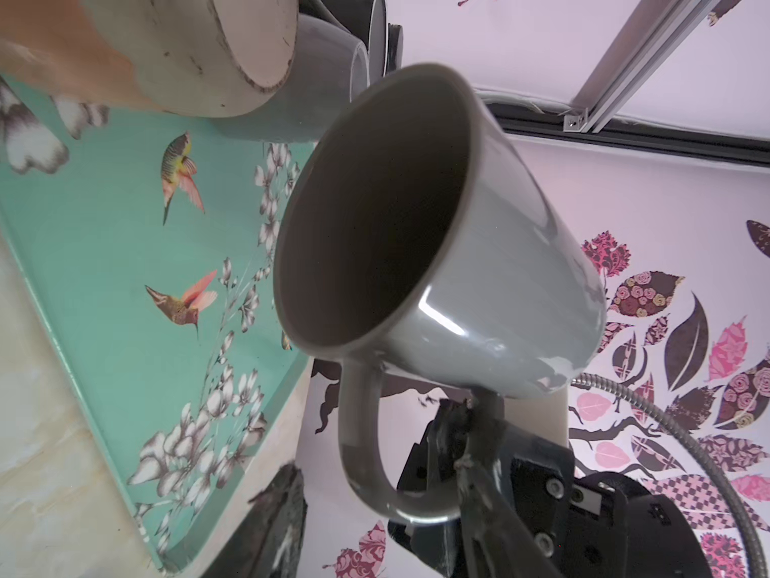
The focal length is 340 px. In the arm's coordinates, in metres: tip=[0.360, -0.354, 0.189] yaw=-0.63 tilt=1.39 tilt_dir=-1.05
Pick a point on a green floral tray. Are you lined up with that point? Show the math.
Green floral tray: pixel (147, 271)
Where the gripper would land if it went straight down: (362, 482)
Offset right in the picture ≈ 0.092 m, after correcting for the viewing angle (in raw pixels, the point is left of the landing spot)
Offset up in the picture ≈ -0.052 m, after correcting for the viewing angle (in raw pixels, the point is above the landing spot)
Picture right, in the arm's axes = (cos(yaw), sin(yaw)) = (cos(-0.63), sin(-0.63)) = (0.808, -0.589)
Picture up, in the arm's axes = (-sin(yaw), cos(yaw)) = (0.589, 0.808)
Move = offset right × picture right + offset up × picture up = 0.092 × (0.808, -0.589) + (-0.052) × (0.589, 0.808) = (0.044, -0.096) m
Goal = tip + move = (0.360, -0.354) + (0.044, -0.096) = (0.404, -0.450) m
Distance to move = √(0.044² + (-0.096)²) = 0.106 m
Lined up (within 0.02 m)? 0.106 ≥ 0.02, so no
